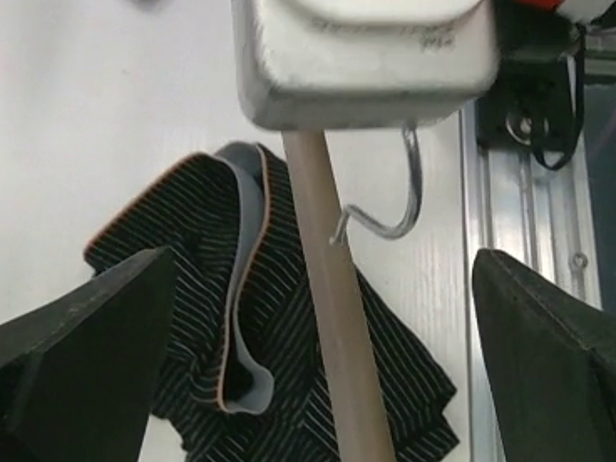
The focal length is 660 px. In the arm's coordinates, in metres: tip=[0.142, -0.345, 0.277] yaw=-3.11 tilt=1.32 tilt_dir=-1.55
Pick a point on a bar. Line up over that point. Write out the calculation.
Bar: at (323, 295)
Where the gripper would land: (320, 314)
Error right in the image ≈ 0.000 m
Error up in the image ≈ 0.007 m
Image right, in the arm's axes = (cos(yaw), sin(yaw)) = (cos(-3.11), sin(-3.11)) = (-1.000, -0.032)
Image up, in the arm's axes = (-sin(yaw), cos(yaw)) = (0.032, -1.000)
Move = error right * image right + error up * image up = 0.000 * (-1.000, -0.032) + 0.007 * (0.032, -1.000) = (0.000, -0.007) m
Goal = tip + move = (0.142, -0.345) + (0.000, -0.007) = (0.142, -0.352) m
Length of the move = sqrt(0.000^2 + (-0.007)^2) = 0.007 m
Lined up to begin with (within 0.02 m)? 0.007 < 0.02, so yes
